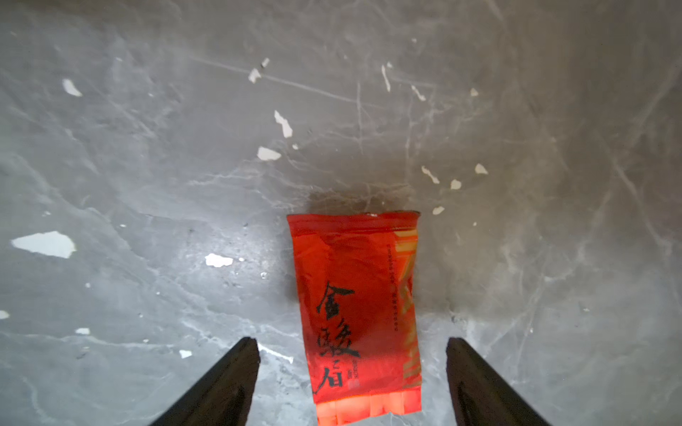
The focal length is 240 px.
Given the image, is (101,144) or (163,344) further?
(163,344)

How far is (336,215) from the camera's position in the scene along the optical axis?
104 mm

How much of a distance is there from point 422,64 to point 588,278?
0.442 ft

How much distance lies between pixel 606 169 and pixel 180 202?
201 millimetres

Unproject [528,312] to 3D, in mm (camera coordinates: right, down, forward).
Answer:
(98, 50, 130)

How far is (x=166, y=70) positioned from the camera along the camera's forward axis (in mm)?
98

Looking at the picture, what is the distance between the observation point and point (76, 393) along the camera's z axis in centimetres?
13.1

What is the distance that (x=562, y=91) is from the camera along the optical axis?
4.15 inches

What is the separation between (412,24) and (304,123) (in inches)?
2.27

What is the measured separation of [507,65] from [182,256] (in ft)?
0.551

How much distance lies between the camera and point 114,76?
3.84 inches

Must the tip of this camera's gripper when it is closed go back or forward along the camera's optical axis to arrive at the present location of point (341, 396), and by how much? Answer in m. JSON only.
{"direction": "forward", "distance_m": 0.020}

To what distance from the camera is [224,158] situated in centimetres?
10.6

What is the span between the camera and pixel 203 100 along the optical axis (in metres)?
0.101

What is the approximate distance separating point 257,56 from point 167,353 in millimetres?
145

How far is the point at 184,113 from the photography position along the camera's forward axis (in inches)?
4.00

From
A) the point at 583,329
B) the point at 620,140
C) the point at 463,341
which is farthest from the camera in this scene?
the point at 583,329

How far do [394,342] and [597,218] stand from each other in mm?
116

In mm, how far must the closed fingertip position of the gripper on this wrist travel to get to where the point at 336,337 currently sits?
12

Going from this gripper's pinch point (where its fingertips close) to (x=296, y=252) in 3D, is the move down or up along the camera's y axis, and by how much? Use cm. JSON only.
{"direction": "up", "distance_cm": 3.5}

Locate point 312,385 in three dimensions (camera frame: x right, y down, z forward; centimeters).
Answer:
(-1.7, 7.5, 11.2)

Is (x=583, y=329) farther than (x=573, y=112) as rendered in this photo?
Yes

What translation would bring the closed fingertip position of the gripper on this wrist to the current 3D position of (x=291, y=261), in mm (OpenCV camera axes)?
(-28, -29, 23)

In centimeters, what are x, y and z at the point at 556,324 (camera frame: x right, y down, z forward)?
(11.5, 5.7, 13.3)

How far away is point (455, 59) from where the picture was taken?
3.98 inches

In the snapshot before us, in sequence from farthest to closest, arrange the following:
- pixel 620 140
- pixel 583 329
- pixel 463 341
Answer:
pixel 583 329
pixel 620 140
pixel 463 341
